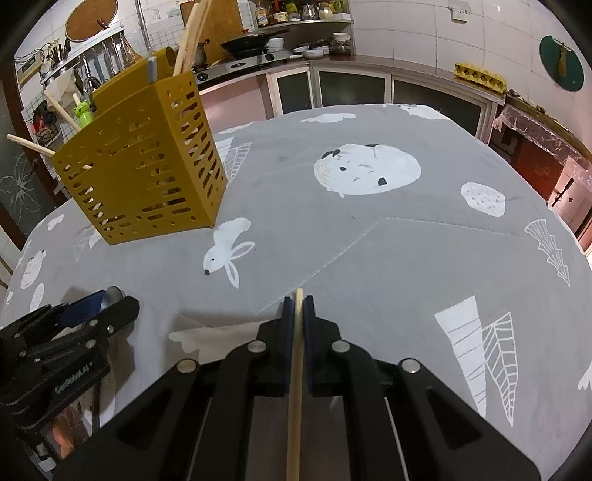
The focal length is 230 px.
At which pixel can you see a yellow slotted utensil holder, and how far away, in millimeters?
[144,167], 139 millimeters

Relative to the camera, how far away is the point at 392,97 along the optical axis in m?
0.89

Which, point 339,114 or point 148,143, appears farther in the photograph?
point 339,114

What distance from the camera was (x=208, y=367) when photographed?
6.8 centimetres

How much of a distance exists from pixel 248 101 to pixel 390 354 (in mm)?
1299

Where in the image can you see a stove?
[252,59]

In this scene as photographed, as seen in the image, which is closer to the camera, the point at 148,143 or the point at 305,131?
the point at 148,143

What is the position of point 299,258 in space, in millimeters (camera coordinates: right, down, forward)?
(2, 11, 154)

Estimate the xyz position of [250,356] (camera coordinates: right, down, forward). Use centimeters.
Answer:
(-1.6, 3.8, 6.9)

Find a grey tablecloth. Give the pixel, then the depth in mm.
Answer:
(370, 259), 146 mm

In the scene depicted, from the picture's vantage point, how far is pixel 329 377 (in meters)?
0.07

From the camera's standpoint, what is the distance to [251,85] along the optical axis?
1000mm

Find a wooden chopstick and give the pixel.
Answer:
(295, 370)

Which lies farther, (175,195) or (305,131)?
(305,131)

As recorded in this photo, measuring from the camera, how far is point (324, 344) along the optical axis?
0.259 ft

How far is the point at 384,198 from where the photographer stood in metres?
0.18

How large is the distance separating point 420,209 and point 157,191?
0.712 feet

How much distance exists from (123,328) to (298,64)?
144.6 cm

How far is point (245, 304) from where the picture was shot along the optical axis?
13.7 centimetres

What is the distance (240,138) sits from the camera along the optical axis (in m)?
0.29
